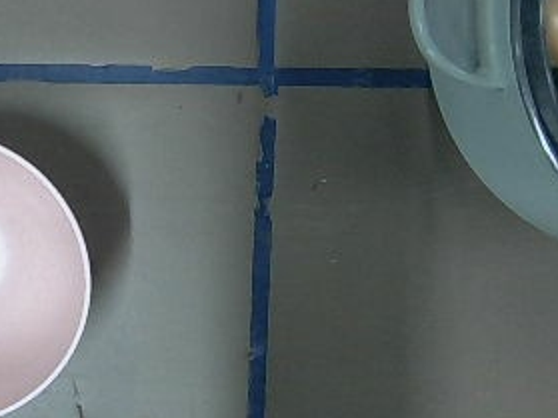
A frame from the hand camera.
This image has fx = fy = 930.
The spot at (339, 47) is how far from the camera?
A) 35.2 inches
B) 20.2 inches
B) 20.2 inches
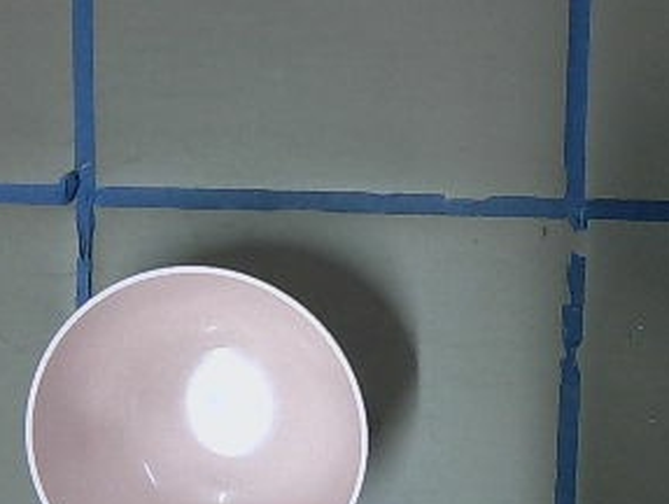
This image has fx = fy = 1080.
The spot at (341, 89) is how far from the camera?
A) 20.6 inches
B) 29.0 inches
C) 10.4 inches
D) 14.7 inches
A) 20.6 inches
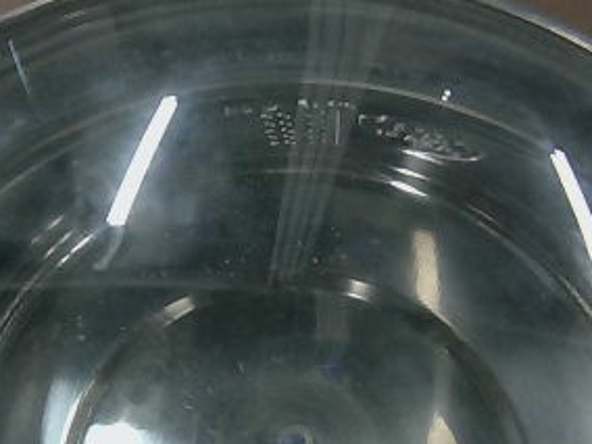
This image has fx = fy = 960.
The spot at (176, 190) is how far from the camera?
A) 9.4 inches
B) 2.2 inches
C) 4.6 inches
A) 9.4 inches
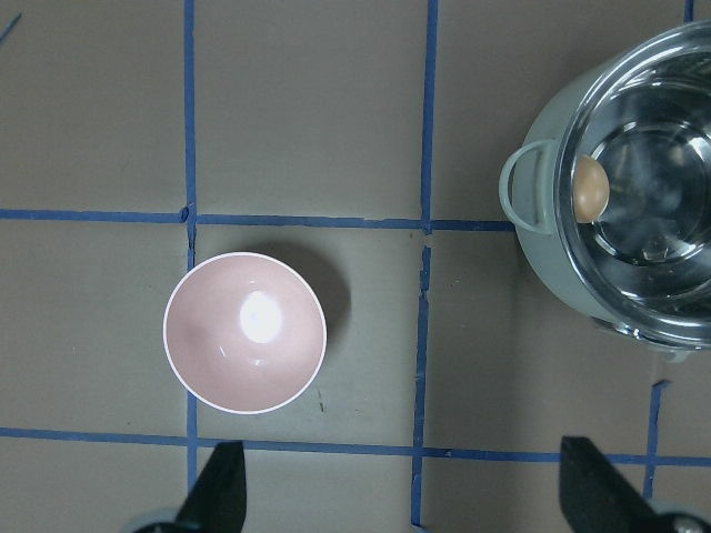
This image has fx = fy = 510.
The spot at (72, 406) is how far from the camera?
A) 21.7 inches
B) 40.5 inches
A) 21.7 inches
